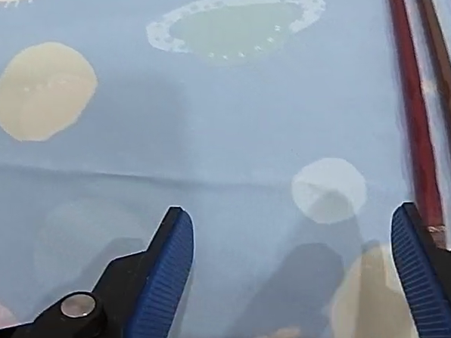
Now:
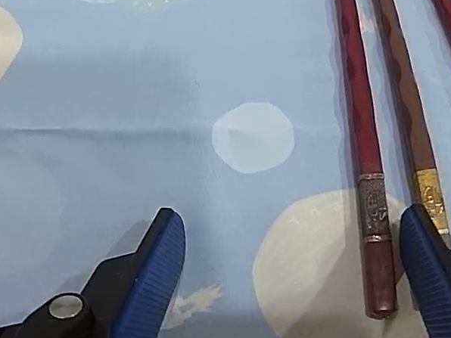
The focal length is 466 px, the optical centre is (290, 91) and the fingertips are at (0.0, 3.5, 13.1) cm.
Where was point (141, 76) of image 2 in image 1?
[222, 129]
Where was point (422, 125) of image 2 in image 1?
out of view
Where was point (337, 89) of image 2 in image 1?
[402, 147]
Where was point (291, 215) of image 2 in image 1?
[365, 262]
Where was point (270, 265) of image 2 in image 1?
[347, 308]
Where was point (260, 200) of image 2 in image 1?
[336, 247]
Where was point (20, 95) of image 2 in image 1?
[96, 138]
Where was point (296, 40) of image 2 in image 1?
[363, 100]
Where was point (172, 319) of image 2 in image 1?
out of view
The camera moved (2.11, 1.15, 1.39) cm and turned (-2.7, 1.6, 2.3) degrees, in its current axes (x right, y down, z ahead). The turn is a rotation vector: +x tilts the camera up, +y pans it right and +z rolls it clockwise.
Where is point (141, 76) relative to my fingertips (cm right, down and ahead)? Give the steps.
In image 1: (222, 129)
Lens distortion: small
Corrected for the turn = (222, 129) rotated by (2.7, -1.6, -2.3) degrees = (210, 110)
Disparity in x = 210 - 141 = 69 px
Pixels from centre = 210 - 290 = -80 px
Depth = (focal length * move right - pixels from centre * move ahead) / disparity = (466 * 2.11 - (-80) * 1.39) / 69 = (983.26 - (-111.2)) / 69 = 1094.46 / 69 = 15.9 cm
Right of the camera = (x - centre x) * depth / focal length = (141 - 290) * 15.9 / 466 = -5.1 cm
Down from the camera = (y - centre y) * depth / focal length = (76 - 91) * 15.9 / 466 = -0.5 cm
From the fingertips = (right, down, depth) - fingertips = (-5.1, -0.5, 15.9) - (0.0, 3.5, 13.1) = (-5.1, -4.0, 2.8) cm
If I closed now, would that point be between the fingertips? no
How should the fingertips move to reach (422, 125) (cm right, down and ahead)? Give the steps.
In image 1: out of view, so can't triangulate
Depth by eye: about 14.1 cm
Right of the camera = (x - centre x) * depth / focal length = (422 - 290) * 14.1 / 466 = 4.0 cm
Down from the camera = (y - centre y) * depth / focal length = (125 - 91) * 14.1 / 466 = 1.0 cm
From the fingertips = (right, down, depth) - fingertips = (4.0, 1.0, 14.1) - (0.0, 3.5, 13.1) = (4.0, -2.5, 1.0) cm
If I closed now, would that point be between the fingertips? no
